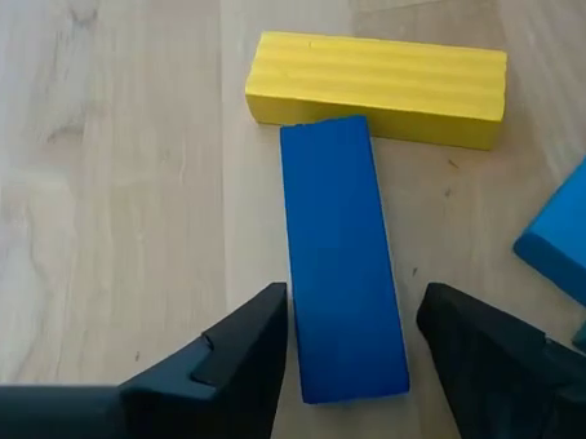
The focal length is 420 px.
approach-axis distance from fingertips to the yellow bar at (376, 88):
0.6in
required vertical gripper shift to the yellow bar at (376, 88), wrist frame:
2.1in up
